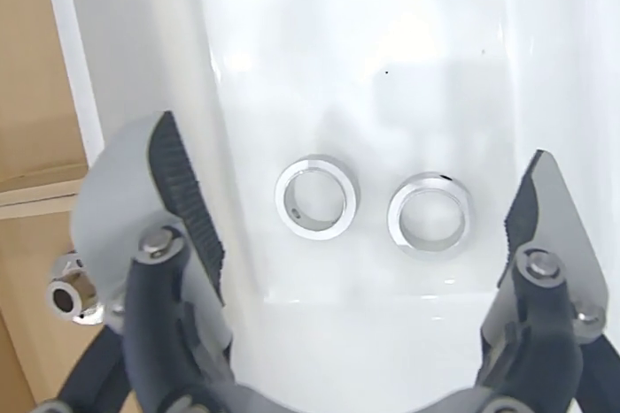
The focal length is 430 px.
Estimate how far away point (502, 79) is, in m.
0.23
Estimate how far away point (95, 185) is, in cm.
9.1
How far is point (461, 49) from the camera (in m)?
0.23
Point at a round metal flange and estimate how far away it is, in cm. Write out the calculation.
Pixel: (312, 228)
Edges: (316, 155), (316, 240)
Size in pixels = 240 − 155 = 85 px
Actual size ≈ 5.0 cm
Depth = focal length × actual size / size in pixels = 430 × 5.0 / 85 = 25.3 cm
